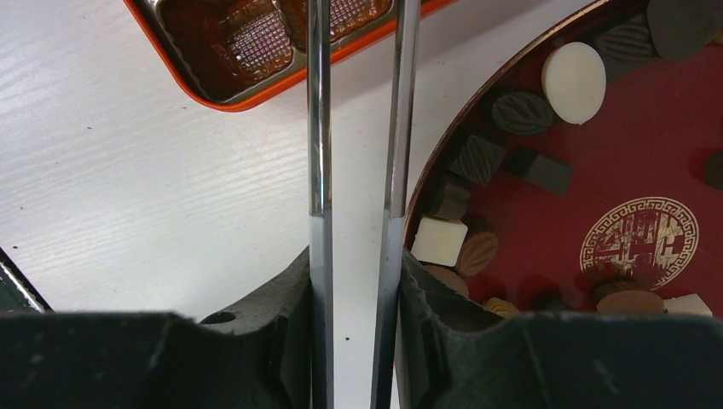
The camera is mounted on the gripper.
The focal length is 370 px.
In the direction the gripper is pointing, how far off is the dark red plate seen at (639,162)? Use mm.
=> ~67 millimetres
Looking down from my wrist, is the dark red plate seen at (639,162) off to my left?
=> no
